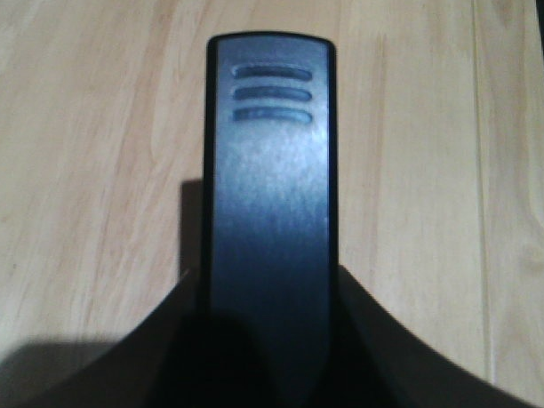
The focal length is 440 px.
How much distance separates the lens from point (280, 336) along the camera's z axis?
9.1cm

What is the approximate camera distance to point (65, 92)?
19.9cm

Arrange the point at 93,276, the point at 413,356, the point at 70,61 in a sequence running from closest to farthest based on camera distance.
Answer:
the point at 413,356, the point at 93,276, the point at 70,61

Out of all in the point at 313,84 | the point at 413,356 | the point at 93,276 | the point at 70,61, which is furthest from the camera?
the point at 70,61

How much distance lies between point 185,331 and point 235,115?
0.149 ft

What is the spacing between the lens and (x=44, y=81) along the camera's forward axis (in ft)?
0.657

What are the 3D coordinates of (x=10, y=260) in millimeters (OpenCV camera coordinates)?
(-99, 21, 168)

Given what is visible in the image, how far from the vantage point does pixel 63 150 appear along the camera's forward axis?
0.189 metres

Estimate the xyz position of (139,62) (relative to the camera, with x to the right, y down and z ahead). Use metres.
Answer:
(-0.064, -0.068, 0.209)

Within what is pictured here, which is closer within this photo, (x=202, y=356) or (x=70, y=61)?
(x=202, y=356)

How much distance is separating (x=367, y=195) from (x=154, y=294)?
9.6 cm

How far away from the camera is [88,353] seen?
15.7 cm

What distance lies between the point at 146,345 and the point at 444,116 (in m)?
0.179

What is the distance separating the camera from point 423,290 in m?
0.175

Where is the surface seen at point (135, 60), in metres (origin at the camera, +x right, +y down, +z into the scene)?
(-0.066, -0.069, 0.209)

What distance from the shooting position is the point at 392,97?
0.211 metres

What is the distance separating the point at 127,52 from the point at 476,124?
170 mm

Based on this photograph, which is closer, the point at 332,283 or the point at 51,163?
the point at 332,283

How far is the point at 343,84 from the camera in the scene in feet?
0.694

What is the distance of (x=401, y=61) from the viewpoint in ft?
0.724

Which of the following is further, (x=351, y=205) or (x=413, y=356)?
(x=351, y=205)

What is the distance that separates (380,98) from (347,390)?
0.151 m

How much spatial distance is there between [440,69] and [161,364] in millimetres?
203
